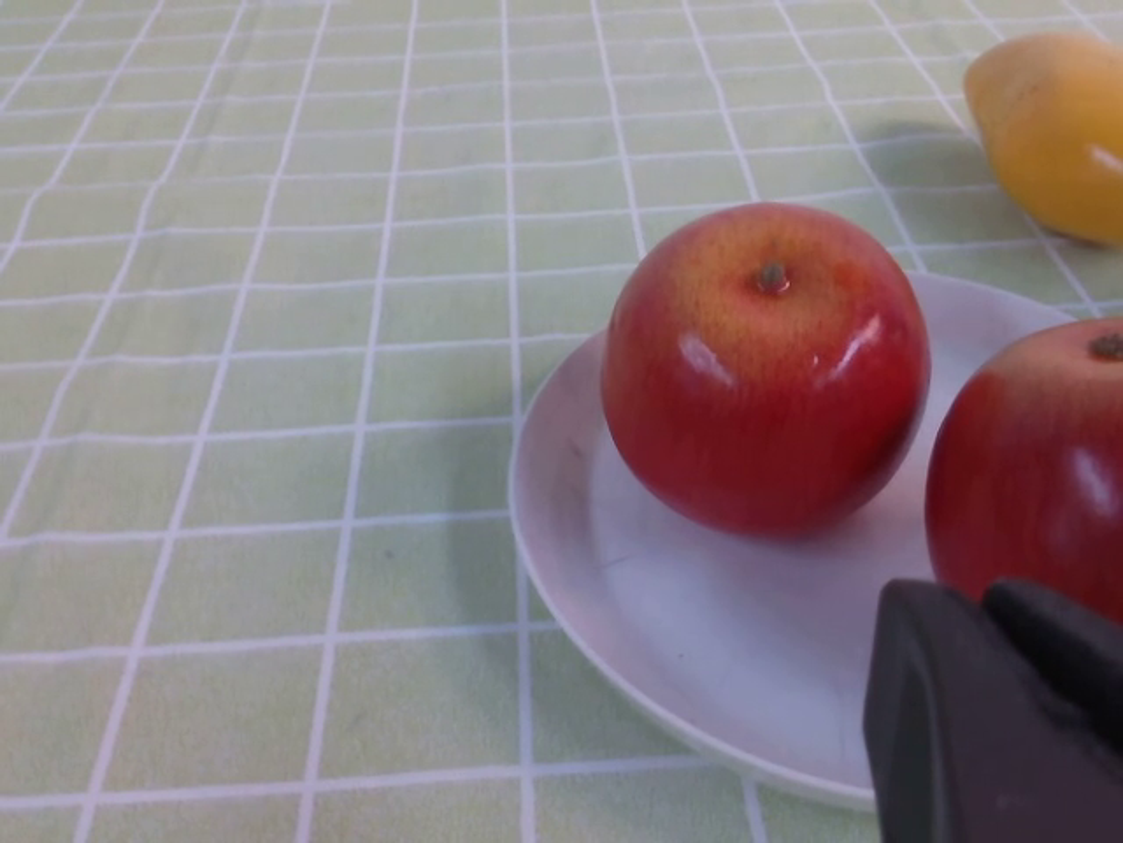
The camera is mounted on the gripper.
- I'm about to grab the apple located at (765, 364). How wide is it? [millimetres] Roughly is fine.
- 75 millimetres
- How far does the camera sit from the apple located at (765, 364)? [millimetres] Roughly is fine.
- 232 millimetres
